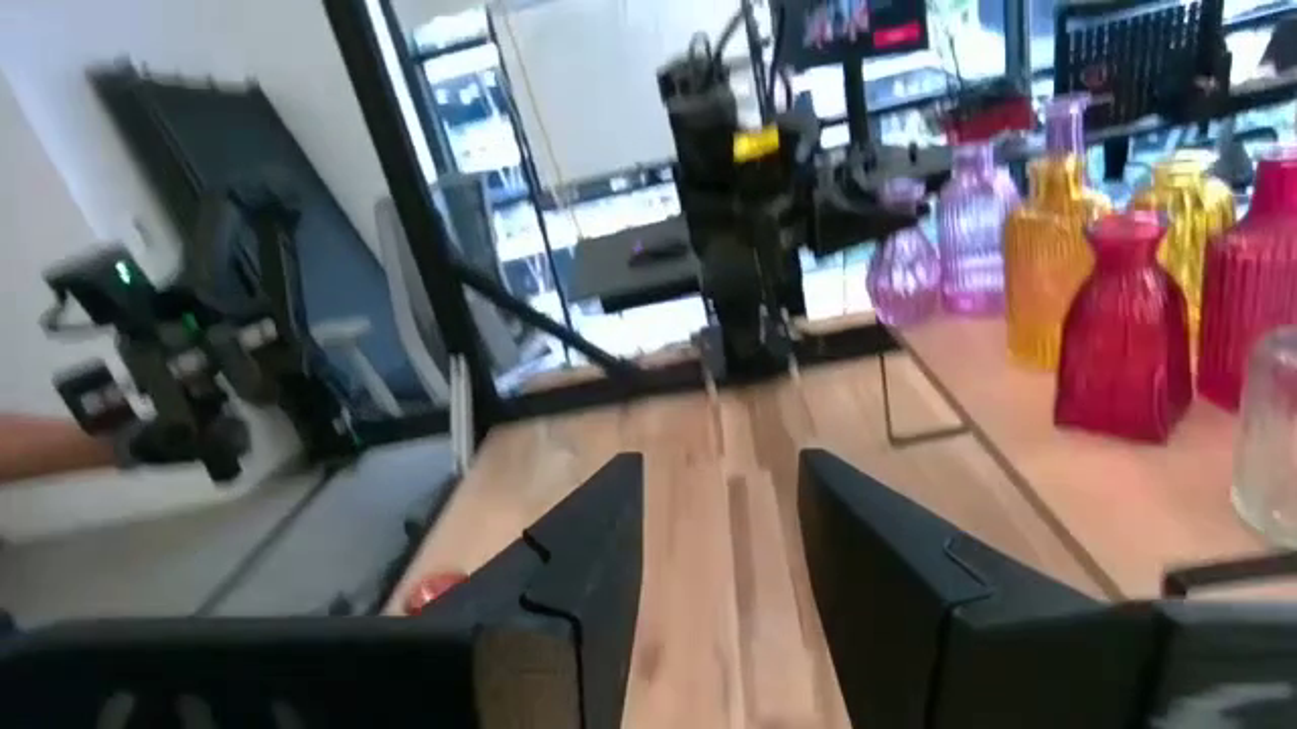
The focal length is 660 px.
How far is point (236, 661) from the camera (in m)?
0.04
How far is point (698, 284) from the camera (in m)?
1.18
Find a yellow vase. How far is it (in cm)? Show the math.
Pixel: (1046, 250)
Edges: (1011, 353), (1079, 156)
Size in pixels = √((1079 - 1011)² + (353 - 156)²) = 208 px
Physical size ≈ 12.9 cm
Depth = focal length · physical size / size in pixels = 660 · 12.9 / 208 = 40.9 cm
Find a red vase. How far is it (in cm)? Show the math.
Pixel: (1123, 395)
Edges: (1119, 436), (1142, 212)
Size in pixels = √((1142 - 1119)² + (436 - 212)²) = 225 px
Physical size ≈ 11.3 cm
Depth = focal length · physical size / size in pixels = 660 · 11.3 / 225 = 33.1 cm
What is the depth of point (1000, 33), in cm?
262.5
